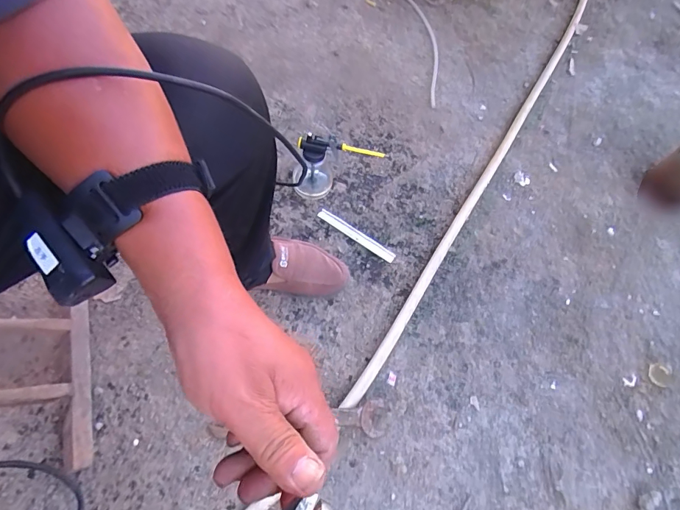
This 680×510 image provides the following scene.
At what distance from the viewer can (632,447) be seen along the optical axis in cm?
65.9

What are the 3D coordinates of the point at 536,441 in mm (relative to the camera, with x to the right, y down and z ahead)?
(318, 300, 665)

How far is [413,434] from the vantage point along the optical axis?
671 millimetres

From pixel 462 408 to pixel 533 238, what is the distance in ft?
1.20

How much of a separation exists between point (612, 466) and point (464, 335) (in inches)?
11.57

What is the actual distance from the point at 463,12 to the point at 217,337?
47.19 inches

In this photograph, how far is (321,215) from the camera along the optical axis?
843mm

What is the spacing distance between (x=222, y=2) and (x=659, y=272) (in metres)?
1.27

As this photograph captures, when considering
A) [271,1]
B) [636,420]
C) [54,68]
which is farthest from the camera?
[271,1]

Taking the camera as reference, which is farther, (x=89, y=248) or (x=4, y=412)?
(x=4, y=412)

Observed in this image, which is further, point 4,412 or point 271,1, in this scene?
point 271,1

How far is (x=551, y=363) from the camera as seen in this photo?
0.71 metres

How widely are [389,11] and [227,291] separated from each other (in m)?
1.18

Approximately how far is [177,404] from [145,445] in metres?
0.07

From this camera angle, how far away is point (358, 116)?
968mm

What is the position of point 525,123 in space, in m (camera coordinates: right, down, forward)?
(0.429, -0.304, 0.914)

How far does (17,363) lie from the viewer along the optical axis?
69.6cm

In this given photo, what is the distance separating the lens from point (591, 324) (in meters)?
0.74

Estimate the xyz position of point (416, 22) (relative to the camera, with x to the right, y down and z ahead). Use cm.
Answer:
(21.7, -66.0, 112.1)

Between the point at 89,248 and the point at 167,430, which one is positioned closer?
the point at 89,248

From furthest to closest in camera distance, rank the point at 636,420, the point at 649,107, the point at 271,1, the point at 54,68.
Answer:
the point at 271,1
the point at 649,107
the point at 636,420
the point at 54,68

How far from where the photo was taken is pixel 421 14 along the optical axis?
3.714 ft

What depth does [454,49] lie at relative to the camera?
1035 millimetres
